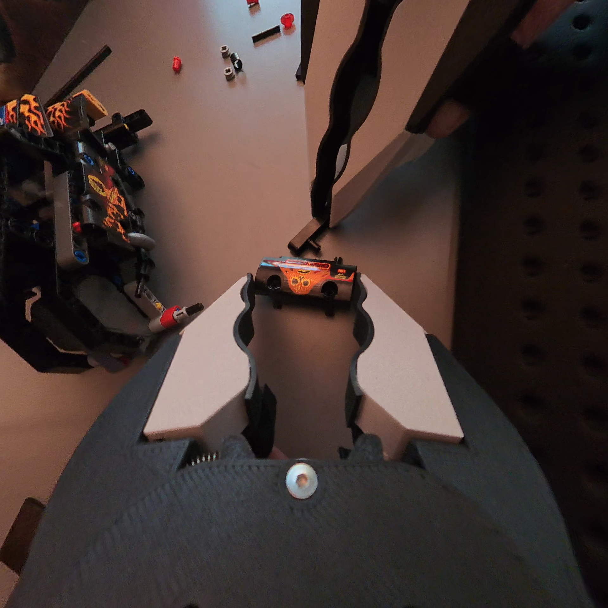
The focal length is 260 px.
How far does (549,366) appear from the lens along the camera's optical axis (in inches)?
4.42

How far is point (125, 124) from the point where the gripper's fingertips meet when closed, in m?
0.174

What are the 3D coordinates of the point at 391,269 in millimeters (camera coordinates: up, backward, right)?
(20, -152, 52)

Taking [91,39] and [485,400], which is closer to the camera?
[485,400]

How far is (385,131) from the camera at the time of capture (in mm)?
109

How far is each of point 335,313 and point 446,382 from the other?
0.082 m

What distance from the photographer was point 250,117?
0.191m

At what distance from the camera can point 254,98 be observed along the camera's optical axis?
0.195m

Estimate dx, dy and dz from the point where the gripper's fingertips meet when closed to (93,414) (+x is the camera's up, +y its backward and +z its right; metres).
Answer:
(-0.084, -0.006, -0.130)

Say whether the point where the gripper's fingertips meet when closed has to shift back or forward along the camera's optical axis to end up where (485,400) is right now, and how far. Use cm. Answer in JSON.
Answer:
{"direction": "back", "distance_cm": 8.3}

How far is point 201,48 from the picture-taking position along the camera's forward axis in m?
0.214

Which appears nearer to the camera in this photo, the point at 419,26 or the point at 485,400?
the point at 485,400

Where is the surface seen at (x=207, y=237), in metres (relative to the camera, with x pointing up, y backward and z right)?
(0.045, -0.174, -0.066)

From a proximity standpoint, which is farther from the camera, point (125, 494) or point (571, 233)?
point (571, 233)

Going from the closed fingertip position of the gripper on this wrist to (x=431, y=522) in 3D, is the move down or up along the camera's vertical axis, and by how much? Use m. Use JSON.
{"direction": "down", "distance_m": 0.053}

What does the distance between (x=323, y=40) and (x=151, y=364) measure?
150 mm

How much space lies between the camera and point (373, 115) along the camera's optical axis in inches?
4.32

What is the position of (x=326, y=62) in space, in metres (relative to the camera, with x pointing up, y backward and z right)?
(0.110, -0.116, 0.010)

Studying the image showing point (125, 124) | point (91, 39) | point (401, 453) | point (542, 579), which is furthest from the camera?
point (91, 39)

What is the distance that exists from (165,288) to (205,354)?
0.110m

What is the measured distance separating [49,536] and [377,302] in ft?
0.351

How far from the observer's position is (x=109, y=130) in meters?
0.182

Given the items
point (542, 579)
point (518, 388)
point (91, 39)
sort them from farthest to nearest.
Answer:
point (91, 39) > point (518, 388) > point (542, 579)

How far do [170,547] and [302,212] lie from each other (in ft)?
0.535

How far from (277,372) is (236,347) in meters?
0.068

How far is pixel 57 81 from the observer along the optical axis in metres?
0.229

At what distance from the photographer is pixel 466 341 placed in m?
0.129
